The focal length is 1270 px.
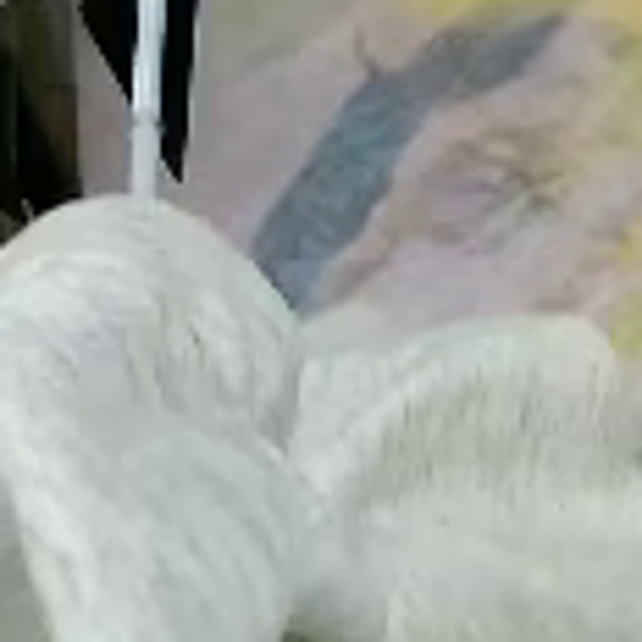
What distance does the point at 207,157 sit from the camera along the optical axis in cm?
72.4

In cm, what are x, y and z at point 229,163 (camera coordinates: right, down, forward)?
(-5.0, -8.5, 71.0)

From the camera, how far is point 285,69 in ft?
2.523

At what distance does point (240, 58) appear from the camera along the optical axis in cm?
80.1

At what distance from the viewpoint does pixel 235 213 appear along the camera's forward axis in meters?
0.668

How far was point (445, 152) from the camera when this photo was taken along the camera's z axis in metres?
0.648

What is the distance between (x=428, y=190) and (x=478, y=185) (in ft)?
0.078

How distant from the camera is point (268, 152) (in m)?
0.705

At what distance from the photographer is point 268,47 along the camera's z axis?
798 millimetres

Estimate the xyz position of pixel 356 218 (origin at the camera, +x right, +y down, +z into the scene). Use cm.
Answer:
(1.6, -4.8, 62.8)

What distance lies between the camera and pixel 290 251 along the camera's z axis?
0.625 m

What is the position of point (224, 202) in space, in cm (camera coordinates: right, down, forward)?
(-5.1, -6.2, 68.1)

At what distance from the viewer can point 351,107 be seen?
2.334ft
